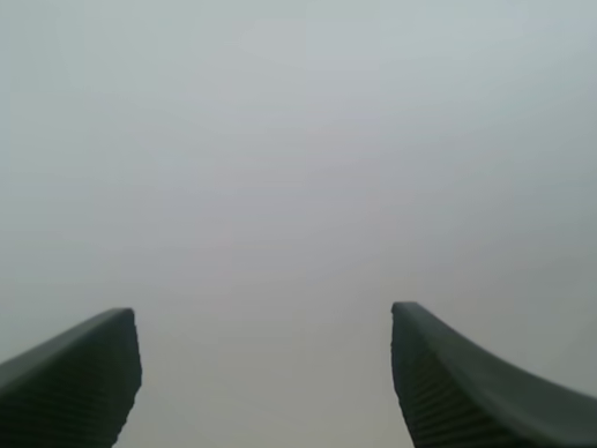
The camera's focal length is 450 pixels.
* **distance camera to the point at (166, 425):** 50.4 centimeters.
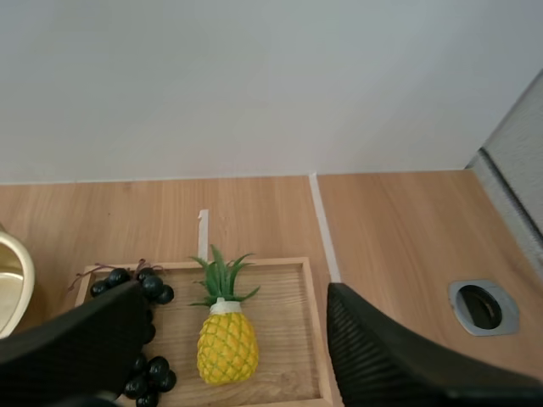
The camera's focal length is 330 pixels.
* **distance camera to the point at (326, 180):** 50.6 centimeters.
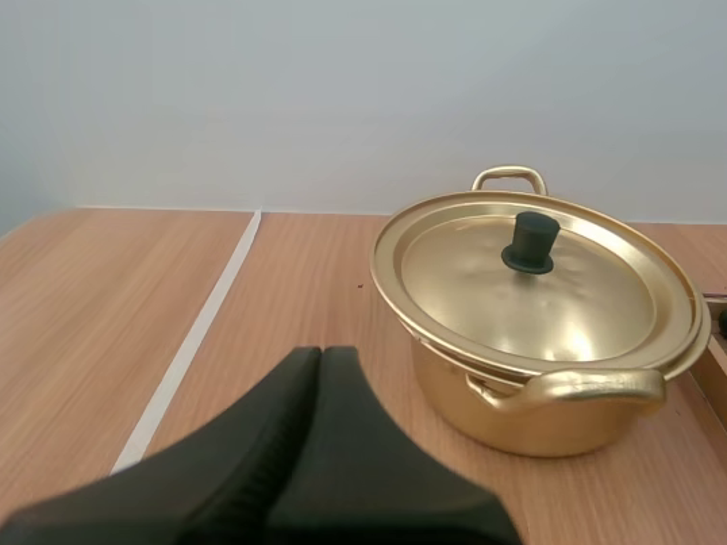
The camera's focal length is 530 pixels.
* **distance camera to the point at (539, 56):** 40.4 centimeters.
